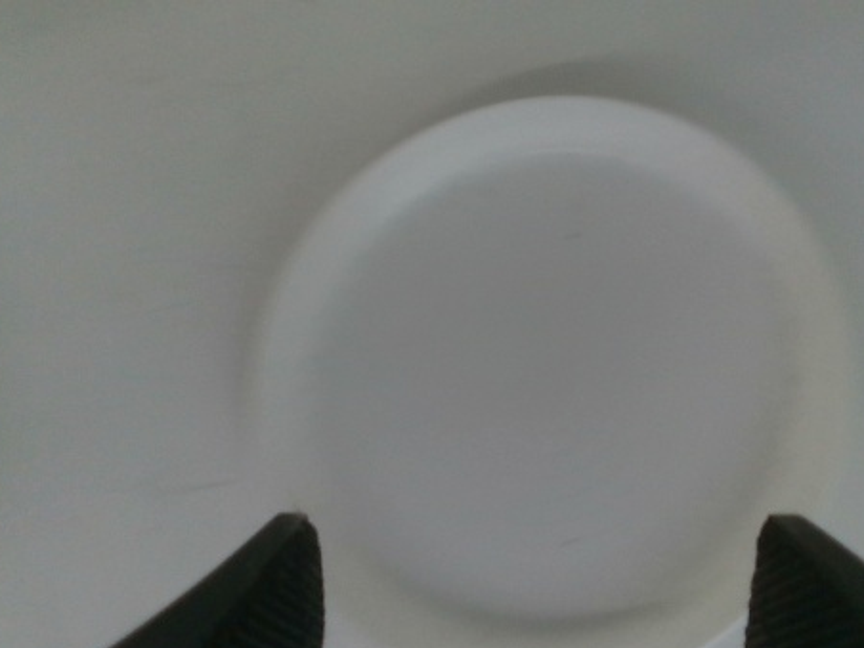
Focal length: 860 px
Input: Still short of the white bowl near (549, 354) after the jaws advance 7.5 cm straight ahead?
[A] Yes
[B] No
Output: A
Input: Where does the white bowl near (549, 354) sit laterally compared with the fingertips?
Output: right: 1.2 cm
